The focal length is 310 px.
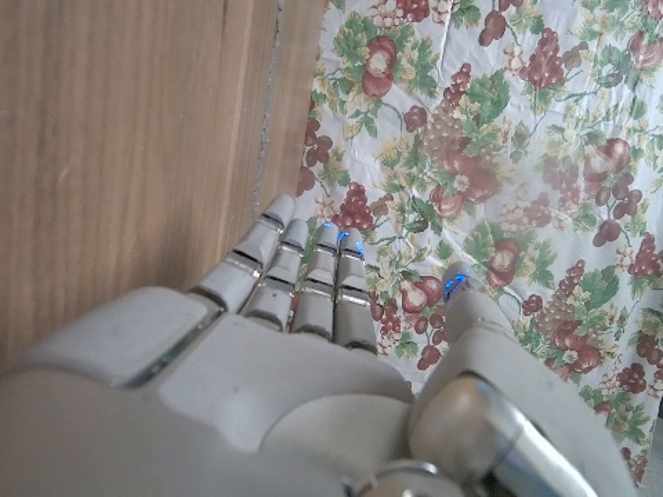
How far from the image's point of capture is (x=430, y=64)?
0.55 metres

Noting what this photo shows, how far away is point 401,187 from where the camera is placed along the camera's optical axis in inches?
22.98

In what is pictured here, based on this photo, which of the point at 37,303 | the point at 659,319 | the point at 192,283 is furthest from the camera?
the point at 659,319

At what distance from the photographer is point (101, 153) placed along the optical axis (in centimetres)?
13.1

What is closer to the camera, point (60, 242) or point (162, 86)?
point (60, 242)

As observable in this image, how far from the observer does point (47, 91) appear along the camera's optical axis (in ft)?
0.35

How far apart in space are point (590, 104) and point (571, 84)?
0.05 m

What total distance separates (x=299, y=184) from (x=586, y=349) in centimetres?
67.2

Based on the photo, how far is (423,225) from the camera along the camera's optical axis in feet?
1.94

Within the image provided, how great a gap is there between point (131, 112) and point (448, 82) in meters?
0.55

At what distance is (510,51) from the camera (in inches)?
21.10

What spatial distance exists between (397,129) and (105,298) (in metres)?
0.53

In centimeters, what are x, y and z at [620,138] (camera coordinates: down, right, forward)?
(-19.0, 54.1, 54.1)

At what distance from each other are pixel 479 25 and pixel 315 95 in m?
0.31

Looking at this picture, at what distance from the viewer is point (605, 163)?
548 millimetres

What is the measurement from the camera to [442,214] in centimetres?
58.5

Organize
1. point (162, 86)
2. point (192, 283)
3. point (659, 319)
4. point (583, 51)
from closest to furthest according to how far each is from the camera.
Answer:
point (162, 86), point (192, 283), point (583, 51), point (659, 319)

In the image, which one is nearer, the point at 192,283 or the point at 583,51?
the point at 192,283

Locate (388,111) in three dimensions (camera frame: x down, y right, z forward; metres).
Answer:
(-0.232, 0.107, 0.568)

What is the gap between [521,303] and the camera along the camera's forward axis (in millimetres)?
599

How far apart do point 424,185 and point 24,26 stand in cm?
55.4

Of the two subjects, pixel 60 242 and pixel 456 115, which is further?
pixel 456 115

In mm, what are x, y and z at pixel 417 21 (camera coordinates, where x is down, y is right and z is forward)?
(-368, 154, 544)
